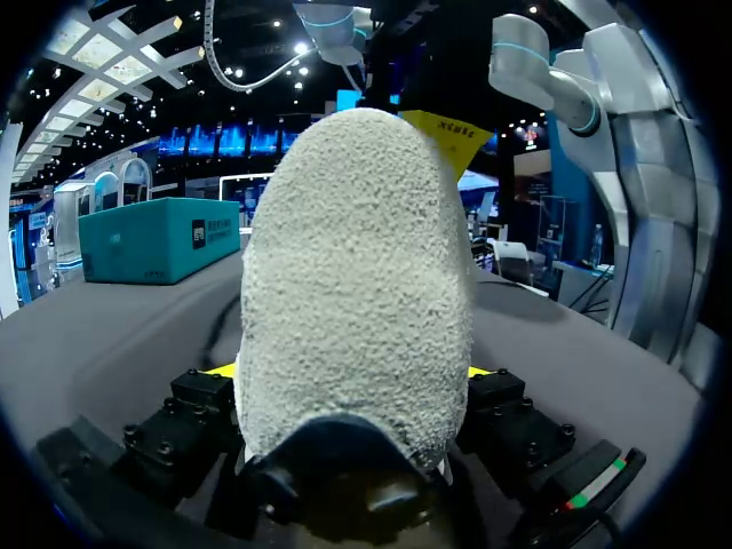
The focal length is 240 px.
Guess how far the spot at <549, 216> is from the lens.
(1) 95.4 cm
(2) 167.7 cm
2
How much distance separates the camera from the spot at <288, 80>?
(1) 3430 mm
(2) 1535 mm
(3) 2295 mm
1
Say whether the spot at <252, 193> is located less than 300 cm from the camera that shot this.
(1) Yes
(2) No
2
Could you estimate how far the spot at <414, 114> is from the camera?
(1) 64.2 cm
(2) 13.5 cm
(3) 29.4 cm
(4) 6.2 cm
4
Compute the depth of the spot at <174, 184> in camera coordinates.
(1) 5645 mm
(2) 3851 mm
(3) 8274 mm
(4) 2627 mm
2
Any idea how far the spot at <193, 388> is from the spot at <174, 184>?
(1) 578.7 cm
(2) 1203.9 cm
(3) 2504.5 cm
1
